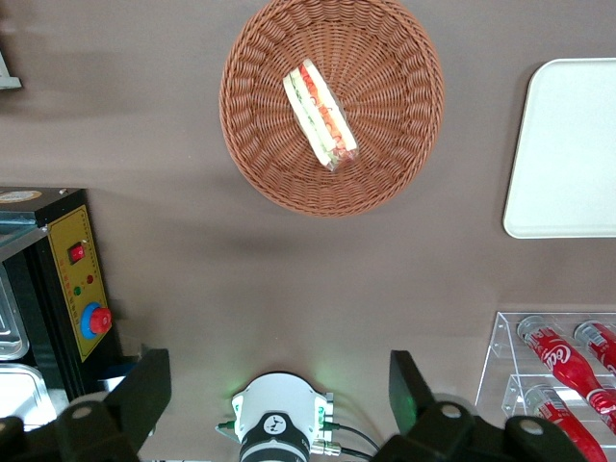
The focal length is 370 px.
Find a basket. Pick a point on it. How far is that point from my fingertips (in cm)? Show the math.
Where the fingertips would meet: at (282, 355), depth: about 16.3 cm
Basket: at (260, 163), depth: about 53.7 cm
Ahead = object depth - fingertip depth = 53.7 - 16.3 = 37.4 cm
Right of the fingertips: about -6.0 cm
Down from the fingertips: about -15.7 cm
Distance = sqrt(ahead^2 + right^2 + down^2) = sqrt(37.4^2 + (-6.0)^2 + (-15.7)^2) = 41.0 cm
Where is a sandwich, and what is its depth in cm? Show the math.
Pixel: (320, 114)
Opposite edges: (299, 125), (339, 105)
Apparent size = sqrt((339 - 299)^2 + (125 - 105)^2) = 45 px
Physical size: about 5.4 cm
Depth = focal length * physical size / apparent size = 370 * 5.4 / 45 = 44.4 cm
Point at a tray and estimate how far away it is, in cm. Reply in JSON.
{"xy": [568, 145], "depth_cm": 55.7}
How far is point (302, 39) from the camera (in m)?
0.49
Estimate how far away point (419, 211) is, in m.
0.60
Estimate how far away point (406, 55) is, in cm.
48.5
